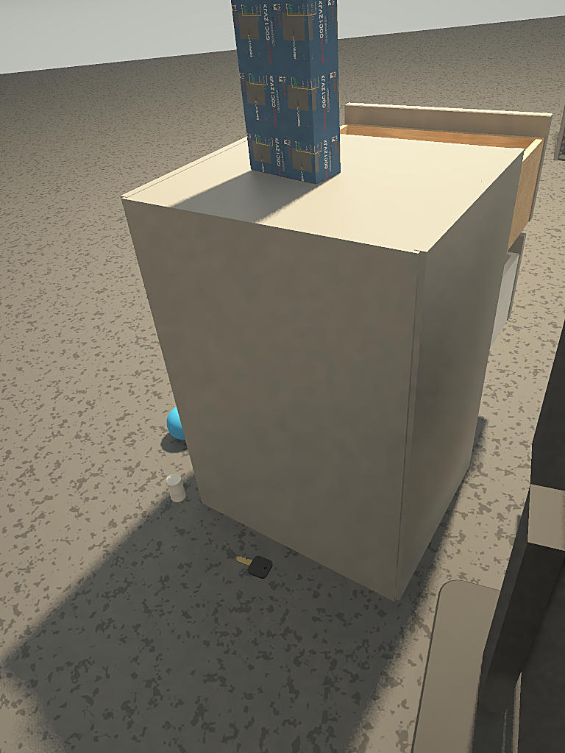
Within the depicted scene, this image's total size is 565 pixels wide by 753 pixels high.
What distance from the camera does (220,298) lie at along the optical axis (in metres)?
0.529

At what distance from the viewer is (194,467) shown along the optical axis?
29.58 inches

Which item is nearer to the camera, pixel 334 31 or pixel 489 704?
pixel 334 31

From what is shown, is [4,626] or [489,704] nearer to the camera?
[489,704]

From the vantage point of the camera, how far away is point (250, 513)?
0.736m

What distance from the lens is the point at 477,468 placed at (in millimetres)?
807

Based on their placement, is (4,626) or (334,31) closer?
(334,31)

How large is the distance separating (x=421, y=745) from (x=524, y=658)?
14.5 centimetres

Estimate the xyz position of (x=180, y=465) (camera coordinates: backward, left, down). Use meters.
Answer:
(-0.863, 0.158, 0.138)

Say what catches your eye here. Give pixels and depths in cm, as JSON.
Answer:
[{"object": "cylinder", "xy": [176, 487], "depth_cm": 78.8}]

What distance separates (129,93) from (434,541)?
3.402 metres

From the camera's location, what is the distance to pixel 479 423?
879 mm

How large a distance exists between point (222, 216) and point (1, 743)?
22.60 inches

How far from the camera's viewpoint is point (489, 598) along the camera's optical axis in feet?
2.100

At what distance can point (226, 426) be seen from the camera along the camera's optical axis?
25.51 inches

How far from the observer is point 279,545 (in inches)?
28.83

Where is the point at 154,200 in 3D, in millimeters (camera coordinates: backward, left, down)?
(-515, 119, -163)

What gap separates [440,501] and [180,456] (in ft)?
1.322
